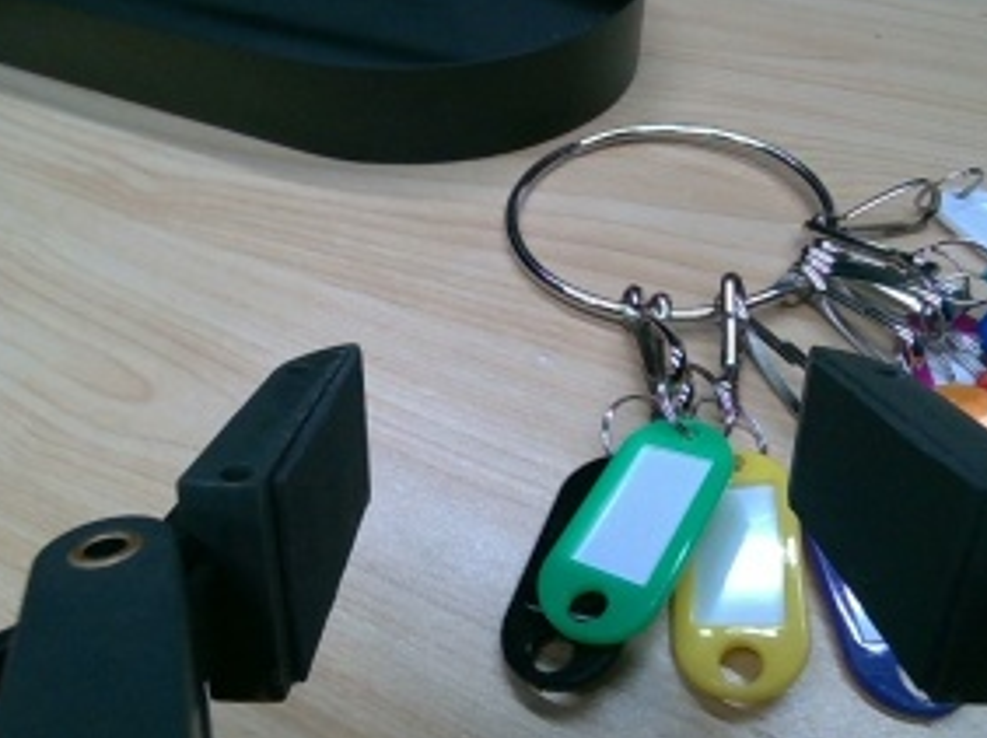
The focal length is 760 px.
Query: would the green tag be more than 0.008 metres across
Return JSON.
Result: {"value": true}
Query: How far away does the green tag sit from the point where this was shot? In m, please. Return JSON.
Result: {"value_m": 0.126}
